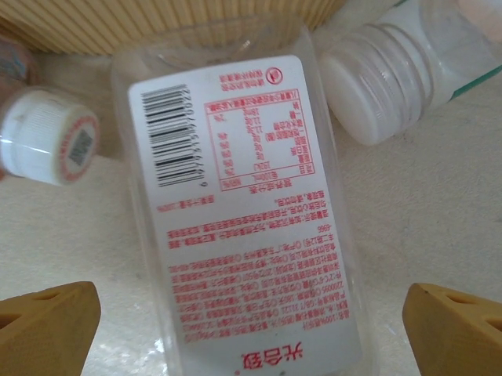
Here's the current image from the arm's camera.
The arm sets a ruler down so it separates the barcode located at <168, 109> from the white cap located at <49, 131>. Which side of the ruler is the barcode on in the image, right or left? right
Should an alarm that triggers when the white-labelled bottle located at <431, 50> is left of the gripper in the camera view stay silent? yes
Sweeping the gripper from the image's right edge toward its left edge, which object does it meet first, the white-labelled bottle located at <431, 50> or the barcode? the white-labelled bottle
